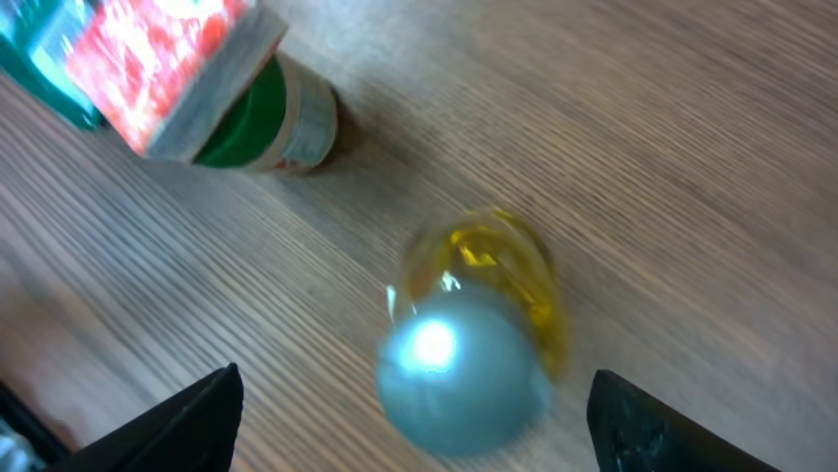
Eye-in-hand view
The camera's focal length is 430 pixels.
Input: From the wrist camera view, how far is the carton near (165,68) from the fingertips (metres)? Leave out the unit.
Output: 0.14
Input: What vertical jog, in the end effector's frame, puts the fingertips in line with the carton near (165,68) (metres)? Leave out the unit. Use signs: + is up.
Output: 0.06
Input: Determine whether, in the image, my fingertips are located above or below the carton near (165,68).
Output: below
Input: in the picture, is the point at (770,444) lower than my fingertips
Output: yes
